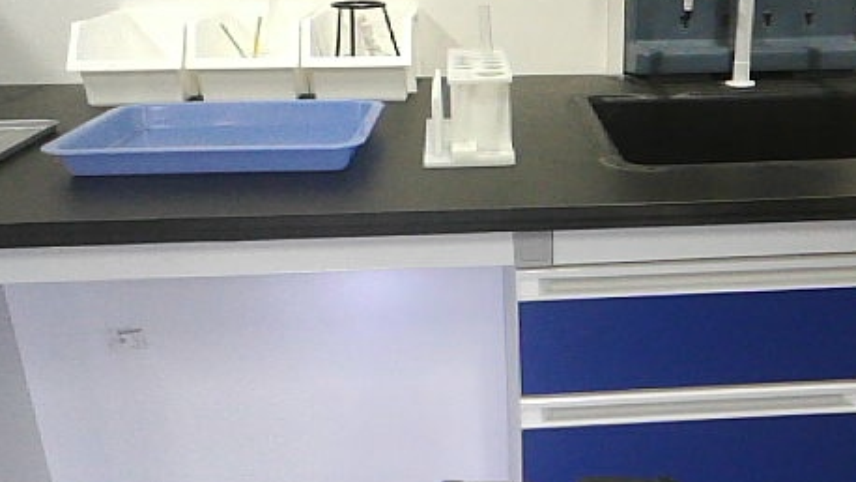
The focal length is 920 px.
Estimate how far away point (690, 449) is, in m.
0.996
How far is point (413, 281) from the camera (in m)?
1.292
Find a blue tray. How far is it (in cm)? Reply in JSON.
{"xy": [135, 133], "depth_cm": 114.4}
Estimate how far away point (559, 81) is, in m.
1.487
